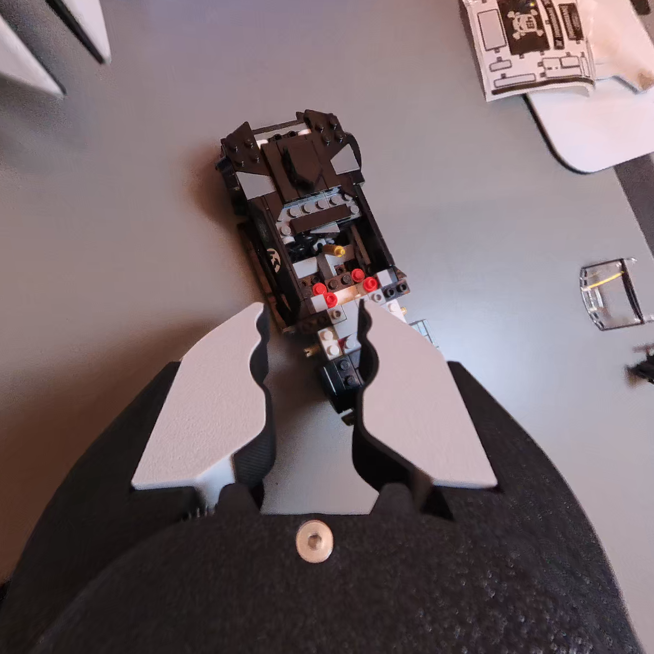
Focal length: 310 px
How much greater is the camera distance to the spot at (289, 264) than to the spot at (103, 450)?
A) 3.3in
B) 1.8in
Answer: A
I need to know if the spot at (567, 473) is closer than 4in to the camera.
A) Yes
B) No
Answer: B
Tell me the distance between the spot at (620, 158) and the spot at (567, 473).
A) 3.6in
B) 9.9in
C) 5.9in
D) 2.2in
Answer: B
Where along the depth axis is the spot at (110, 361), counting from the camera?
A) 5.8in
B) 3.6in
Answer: A
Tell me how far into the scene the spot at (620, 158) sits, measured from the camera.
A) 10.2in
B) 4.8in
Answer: A
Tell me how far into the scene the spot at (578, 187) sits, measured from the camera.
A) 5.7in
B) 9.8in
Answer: B
